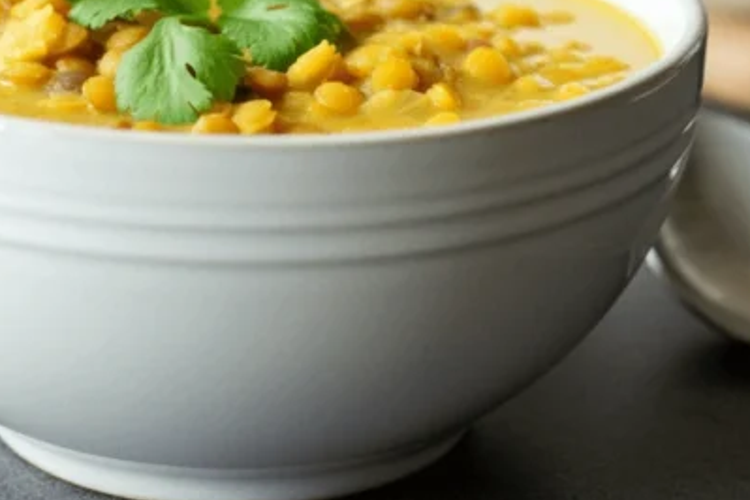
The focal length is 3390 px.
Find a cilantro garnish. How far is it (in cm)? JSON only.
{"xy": [190, 31], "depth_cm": 53.8}
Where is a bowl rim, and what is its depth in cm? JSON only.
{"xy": [213, 143], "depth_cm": 49.2}
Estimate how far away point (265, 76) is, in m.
0.549
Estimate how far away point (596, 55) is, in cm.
57.9
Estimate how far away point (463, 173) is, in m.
0.503
